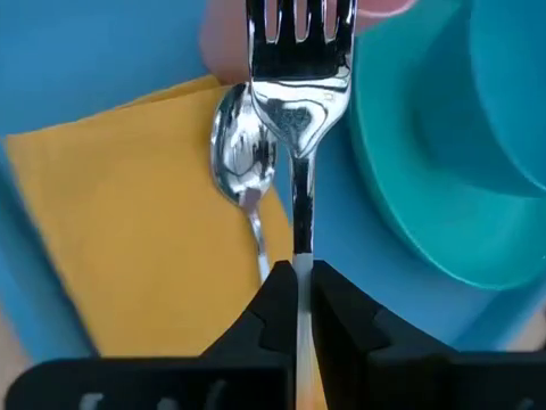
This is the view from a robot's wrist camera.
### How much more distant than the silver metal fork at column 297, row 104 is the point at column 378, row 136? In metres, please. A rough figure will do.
I'd say 0.17 metres.

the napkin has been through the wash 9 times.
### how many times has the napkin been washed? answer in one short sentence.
the napkin has been washed 9 times.

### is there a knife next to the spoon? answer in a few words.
no, no knife there

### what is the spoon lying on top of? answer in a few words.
the yellow napkin

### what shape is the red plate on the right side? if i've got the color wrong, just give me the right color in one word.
teal

